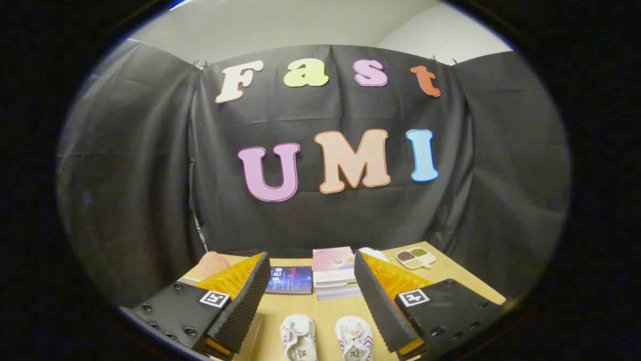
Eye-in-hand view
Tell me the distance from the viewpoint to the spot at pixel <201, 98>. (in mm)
755
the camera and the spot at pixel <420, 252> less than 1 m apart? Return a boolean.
true
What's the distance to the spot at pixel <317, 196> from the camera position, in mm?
833
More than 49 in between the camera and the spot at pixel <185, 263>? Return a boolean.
false
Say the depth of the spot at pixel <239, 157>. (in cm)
82.3
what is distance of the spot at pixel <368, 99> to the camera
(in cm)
79.1
